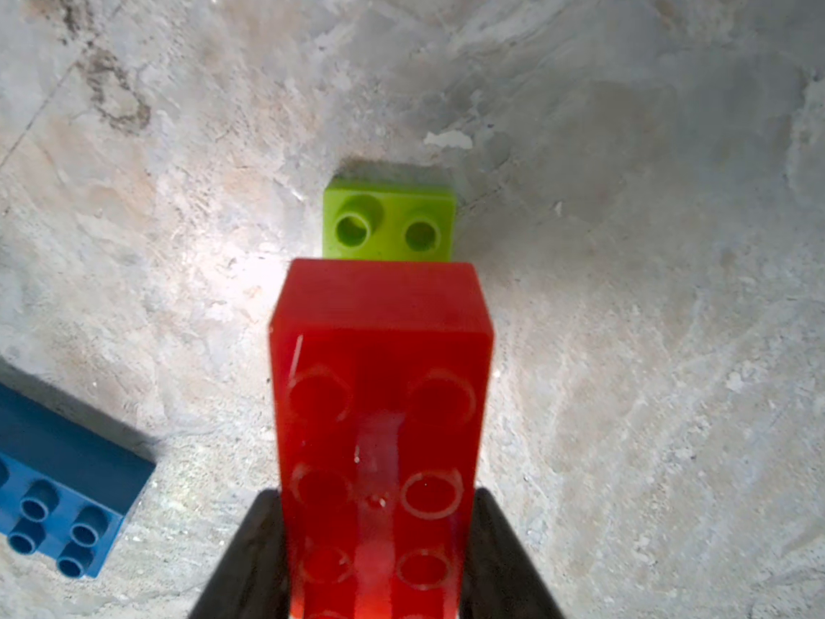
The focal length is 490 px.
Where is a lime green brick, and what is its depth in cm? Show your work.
Position in the image: (384, 222)
Opposite edges: (324, 218), (453, 224)
Apparent size = sqrt((453 - 324)^2 + (224 - 218)^2) = 129 px
Physical size: about 3.0 cm
Distance from the camera = focal length * physical size / apparent size = 490 * 3.0 / 129 = 11.4 cm
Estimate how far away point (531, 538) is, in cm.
16.0
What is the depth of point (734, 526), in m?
0.149
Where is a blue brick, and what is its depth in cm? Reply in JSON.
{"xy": [29, 476], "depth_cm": 14.2}
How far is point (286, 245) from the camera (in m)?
0.130
